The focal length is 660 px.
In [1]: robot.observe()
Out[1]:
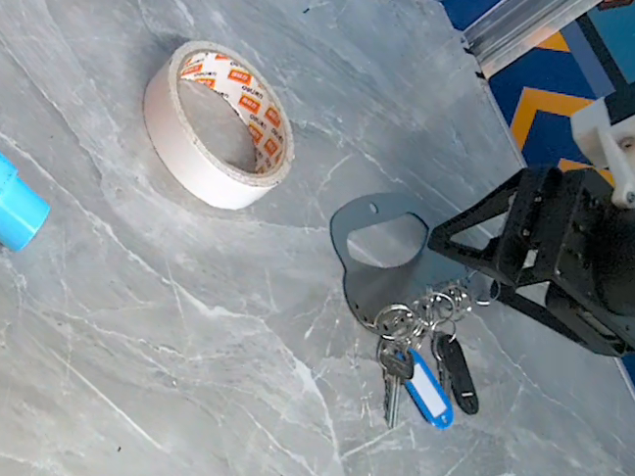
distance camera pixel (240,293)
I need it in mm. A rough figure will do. 363 mm
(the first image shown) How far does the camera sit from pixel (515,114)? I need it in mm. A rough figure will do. 840 mm
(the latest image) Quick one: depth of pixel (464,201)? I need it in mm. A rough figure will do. 606 mm
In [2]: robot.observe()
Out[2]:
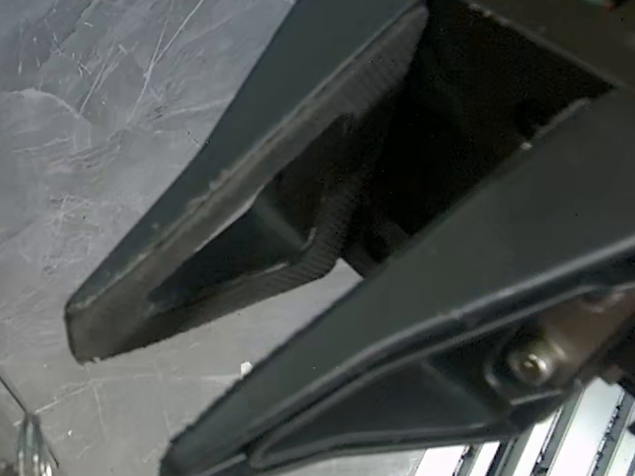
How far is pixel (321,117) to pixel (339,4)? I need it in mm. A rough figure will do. 19 mm
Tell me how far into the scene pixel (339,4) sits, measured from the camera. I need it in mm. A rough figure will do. 125 mm
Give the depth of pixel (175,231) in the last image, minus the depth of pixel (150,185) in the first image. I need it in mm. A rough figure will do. -238 mm
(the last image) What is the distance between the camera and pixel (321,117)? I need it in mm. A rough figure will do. 122 mm
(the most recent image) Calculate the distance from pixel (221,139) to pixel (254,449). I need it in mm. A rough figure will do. 48 mm
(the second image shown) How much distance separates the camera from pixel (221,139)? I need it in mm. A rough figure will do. 114 mm
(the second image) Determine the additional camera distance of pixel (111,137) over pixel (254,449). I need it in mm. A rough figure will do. 397 mm
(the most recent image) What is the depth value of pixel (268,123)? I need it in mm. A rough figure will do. 115 mm
